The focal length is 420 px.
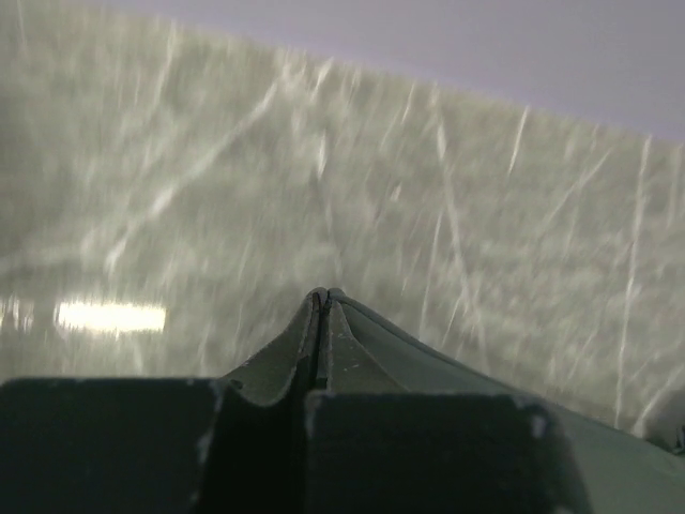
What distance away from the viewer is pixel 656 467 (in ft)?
1.135

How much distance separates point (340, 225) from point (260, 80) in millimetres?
112

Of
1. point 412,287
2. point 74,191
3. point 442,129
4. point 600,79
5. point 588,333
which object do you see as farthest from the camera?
point 600,79

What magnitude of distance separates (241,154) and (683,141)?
1.451ft

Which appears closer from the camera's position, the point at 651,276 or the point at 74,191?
the point at 74,191

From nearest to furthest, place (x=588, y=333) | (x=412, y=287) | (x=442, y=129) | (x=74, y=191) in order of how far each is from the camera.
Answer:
(x=74, y=191) → (x=412, y=287) → (x=442, y=129) → (x=588, y=333)

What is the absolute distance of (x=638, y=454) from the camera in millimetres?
345

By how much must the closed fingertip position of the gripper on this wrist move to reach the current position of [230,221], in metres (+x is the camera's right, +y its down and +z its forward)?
(-0.064, -0.042, 0.115)

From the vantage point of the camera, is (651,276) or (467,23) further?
(651,276)

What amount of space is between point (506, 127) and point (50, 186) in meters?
0.331

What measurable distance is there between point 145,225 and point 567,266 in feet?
1.066

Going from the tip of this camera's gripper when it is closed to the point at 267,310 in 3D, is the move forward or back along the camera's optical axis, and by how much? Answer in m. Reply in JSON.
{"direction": "forward", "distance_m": 0.114}

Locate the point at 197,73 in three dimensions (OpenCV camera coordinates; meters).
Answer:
(-0.093, -0.121, 0.269)

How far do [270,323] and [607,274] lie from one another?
0.297 meters

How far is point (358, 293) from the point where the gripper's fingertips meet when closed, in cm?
13.7

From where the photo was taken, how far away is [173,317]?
0.805ft

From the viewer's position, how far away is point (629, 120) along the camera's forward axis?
1.281 feet

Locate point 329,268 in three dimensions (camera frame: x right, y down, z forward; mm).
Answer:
(-8, 6, 281)

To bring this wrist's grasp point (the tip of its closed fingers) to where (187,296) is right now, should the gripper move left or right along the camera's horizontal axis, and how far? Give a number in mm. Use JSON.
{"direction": "left", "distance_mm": 85}

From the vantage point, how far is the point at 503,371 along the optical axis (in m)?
0.315

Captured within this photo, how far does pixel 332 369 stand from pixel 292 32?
10.85 inches

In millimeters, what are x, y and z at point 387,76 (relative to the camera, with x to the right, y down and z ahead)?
(36, -139, 317)

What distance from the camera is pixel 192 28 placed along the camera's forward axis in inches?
10.70

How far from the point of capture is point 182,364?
0.798 ft

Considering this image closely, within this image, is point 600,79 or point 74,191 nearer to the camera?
point 74,191

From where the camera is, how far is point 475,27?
342 mm

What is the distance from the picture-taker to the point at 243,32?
282 millimetres
